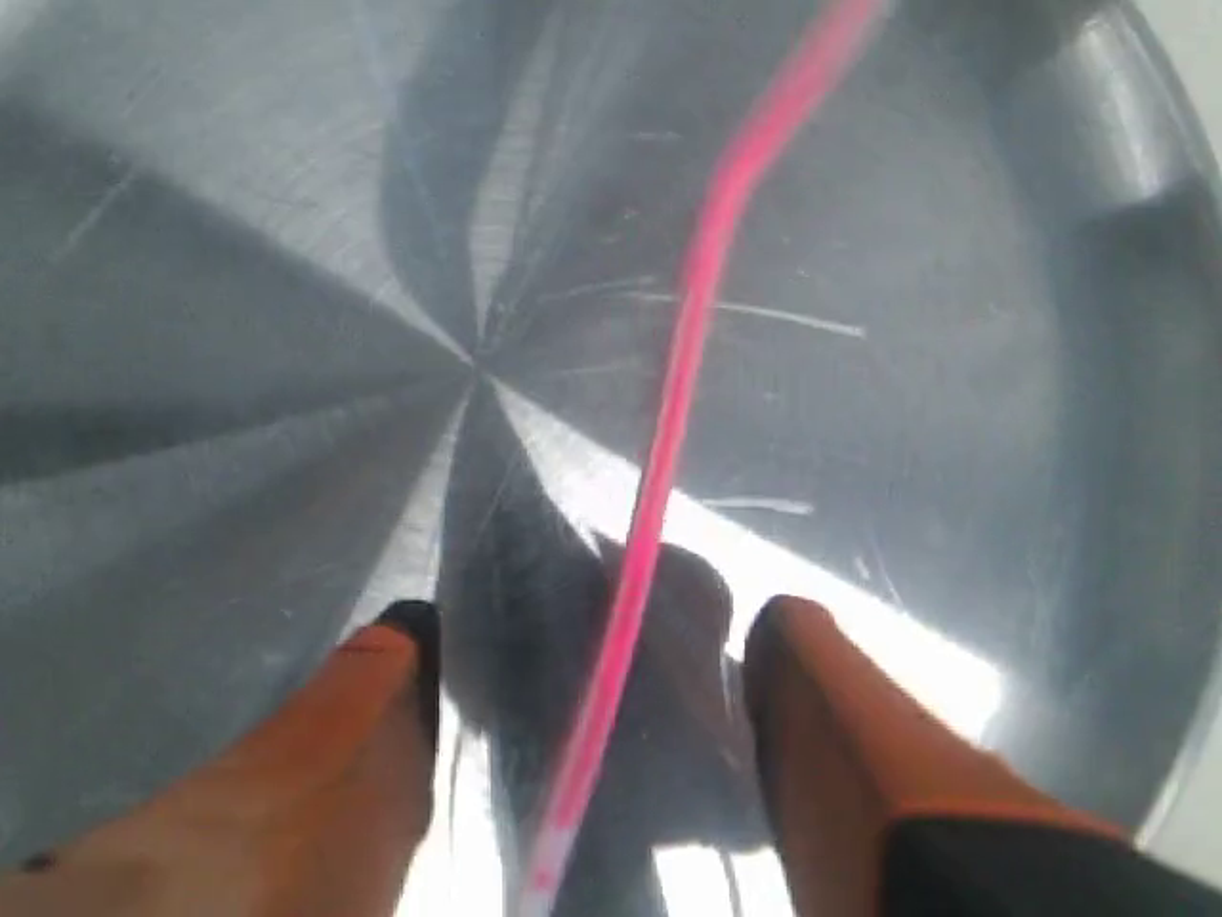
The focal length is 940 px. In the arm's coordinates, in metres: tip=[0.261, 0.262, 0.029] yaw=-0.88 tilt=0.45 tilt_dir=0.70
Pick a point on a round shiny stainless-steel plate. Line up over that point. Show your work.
Round shiny stainless-steel plate: pixel (231, 285)
Spot straight below the gripper: (601, 631)
Offset right in the picture ≈ -0.063 m
Offset up in the picture ≈ 0.056 m
Picture right, in the arm's axes = (cos(yaw), sin(yaw)) = (cos(-0.88), sin(-0.88)) = (0.637, -0.771)
Picture up, in the arm's axes = (-sin(yaw), cos(yaw)) = (0.771, 0.637)
Move = offset right × picture right + offset up × picture up = -0.063 × (0.637, -0.771) + 0.056 × (0.771, 0.637) = (0.003, 0.084) m
New position = tip + move = (0.261, 0.262) + (0.003, 0.084) = (0.264, 0.346) m
Length of the move = √(0.003² + 0.084²) = 0.084 m
Already lined up (within 0.02 m)? 0.084 ≥ 0.02, so no
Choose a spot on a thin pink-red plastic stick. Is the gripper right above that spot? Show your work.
Thin pink-red plastic stick: pixel (680, 381)
Spot straight below the gripper: (601, 631)
Offset right in the picture ≈ 0.013 m
Offset up in the picture ≈ 0.042 m
Picture right, in the arm's axes = (cos(yaw), sin(yaw)) = (cos(-0.88), sin(-0.88)) = (0.637, -0.771)
Picture up, in the arm's axes = (-sin(yaw), cos(yaw)) = (0.771, 0.637)
Move = offset right × picture right + offset up × picture up = 0.013 × (0.637, -0.771) + 0.042 × (0.771, 0.637) = (0.041, 0.017) m
New position = tip + move = (0.261, 0.262) + (0.041, 0.017) = (0.302, 0.279) m
Length of the move = √(0.041² + 0.017²) = 0.044 m
Lined up (within 0.02 m)? 0.044 ≥ 0.02, so no
